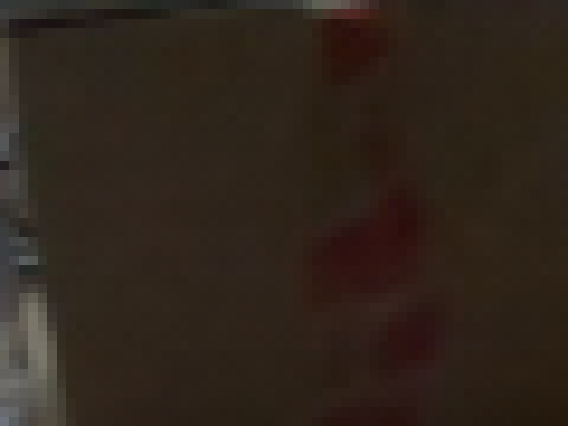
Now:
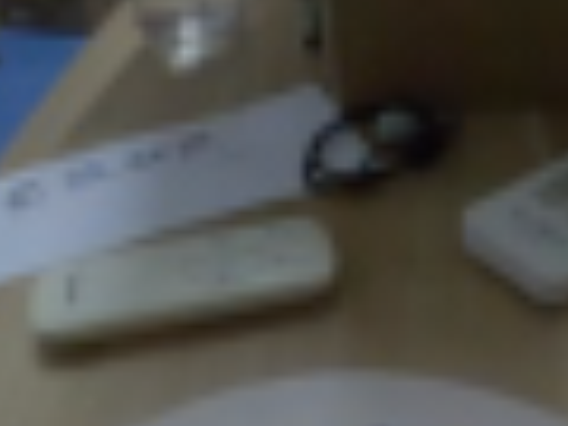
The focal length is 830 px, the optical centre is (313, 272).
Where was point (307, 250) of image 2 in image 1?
out of view
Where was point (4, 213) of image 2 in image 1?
out of view
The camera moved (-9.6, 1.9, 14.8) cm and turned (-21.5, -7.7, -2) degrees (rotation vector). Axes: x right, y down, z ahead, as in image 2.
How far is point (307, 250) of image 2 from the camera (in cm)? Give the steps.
Match in image 1: out of view, so can't triangulate
Estimated depth ≈ 32.4 cm
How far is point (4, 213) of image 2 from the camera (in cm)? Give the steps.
Match in image 1: out of view, so can't triangulate
Estimated depth ≈ 39.6 cm
